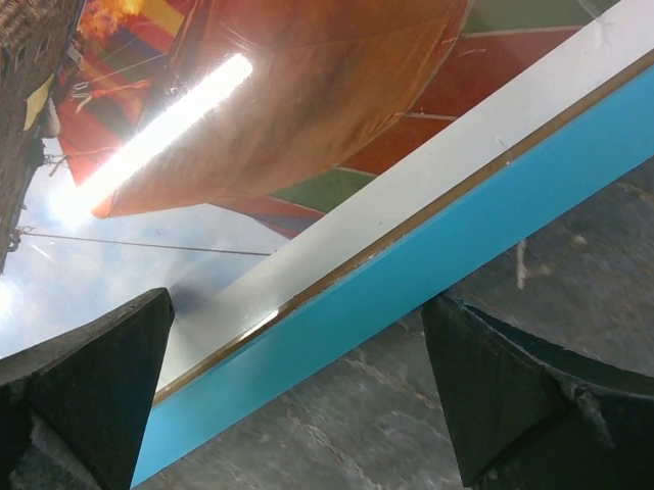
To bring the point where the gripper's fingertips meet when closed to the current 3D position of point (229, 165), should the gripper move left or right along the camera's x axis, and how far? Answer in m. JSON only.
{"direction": "left", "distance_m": 0.022}

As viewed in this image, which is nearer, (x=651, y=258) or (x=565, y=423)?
(x=565, y=423)

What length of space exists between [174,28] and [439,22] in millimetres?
82

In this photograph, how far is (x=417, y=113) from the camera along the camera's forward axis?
0.14m

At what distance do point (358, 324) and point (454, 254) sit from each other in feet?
0.12

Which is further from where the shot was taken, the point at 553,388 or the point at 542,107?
the point at 542,107

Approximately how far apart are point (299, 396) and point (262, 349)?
0.112ft

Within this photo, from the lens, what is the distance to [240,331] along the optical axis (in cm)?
14.7

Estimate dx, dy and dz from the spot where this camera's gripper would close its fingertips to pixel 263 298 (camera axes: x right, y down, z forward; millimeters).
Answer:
(-10, 1, -2)

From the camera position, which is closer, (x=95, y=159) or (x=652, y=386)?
(x=652, y=386)

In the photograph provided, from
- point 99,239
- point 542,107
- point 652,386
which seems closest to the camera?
point 652,386

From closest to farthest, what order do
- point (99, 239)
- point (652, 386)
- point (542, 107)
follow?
point (652, 386) → point (542, 107) → point (99, 239)

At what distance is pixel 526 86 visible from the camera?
0.441 ft

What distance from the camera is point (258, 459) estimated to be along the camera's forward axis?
0.569 ft

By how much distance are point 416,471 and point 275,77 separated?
15.2 cm

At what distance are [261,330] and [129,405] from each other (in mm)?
47

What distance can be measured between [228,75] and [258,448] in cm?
13.9

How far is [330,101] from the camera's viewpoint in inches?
5.55

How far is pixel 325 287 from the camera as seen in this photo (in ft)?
0.46

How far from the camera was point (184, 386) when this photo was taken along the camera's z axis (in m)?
0.15

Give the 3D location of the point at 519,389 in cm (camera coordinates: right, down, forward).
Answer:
(3.7, 2.8, 8.6)

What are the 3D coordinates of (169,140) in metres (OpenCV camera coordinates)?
(-0.053, -0.035, 0.145)

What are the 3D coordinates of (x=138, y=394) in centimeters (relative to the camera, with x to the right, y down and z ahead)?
(-5.1, 4.1, 11.6)

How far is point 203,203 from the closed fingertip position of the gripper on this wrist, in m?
0.04

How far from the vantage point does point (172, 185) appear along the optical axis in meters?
0.15

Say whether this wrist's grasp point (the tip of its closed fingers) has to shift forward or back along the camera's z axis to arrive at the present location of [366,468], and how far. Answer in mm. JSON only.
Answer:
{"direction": "forward", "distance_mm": 22}

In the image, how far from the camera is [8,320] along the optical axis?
0.16 metres
